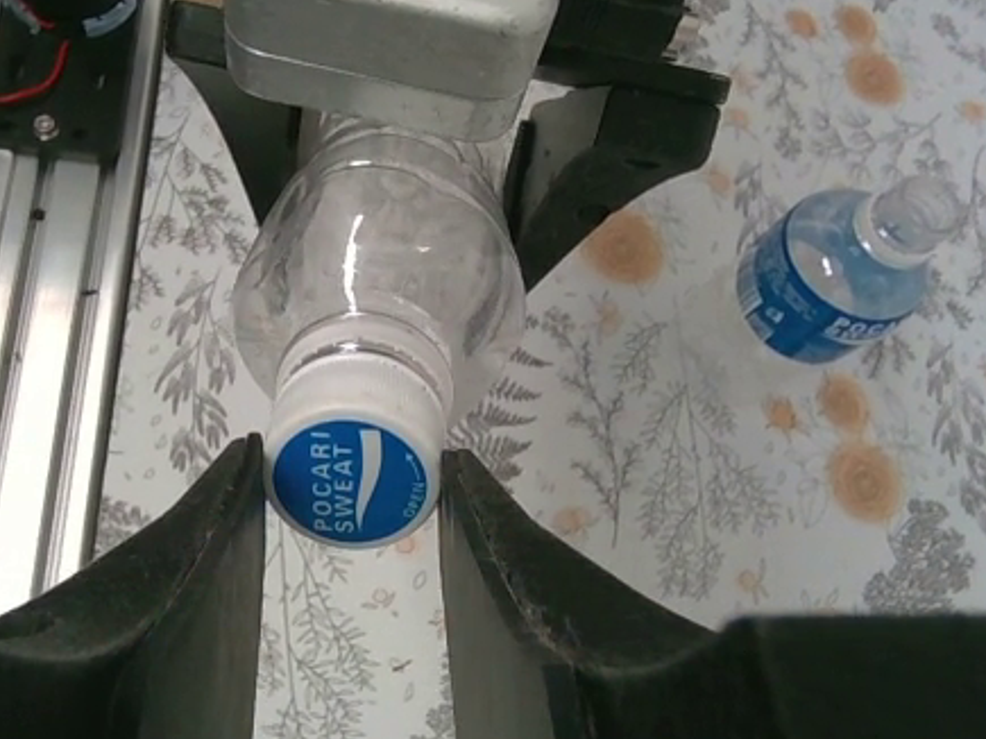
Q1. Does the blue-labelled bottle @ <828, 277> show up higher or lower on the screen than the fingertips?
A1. higher

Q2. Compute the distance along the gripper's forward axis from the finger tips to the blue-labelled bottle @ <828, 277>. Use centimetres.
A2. 16.9 centimetres

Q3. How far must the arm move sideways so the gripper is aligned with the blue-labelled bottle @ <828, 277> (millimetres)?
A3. right by 184 millimetres

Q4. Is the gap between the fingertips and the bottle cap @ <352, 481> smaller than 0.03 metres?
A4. yes

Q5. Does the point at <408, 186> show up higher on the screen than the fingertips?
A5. yes

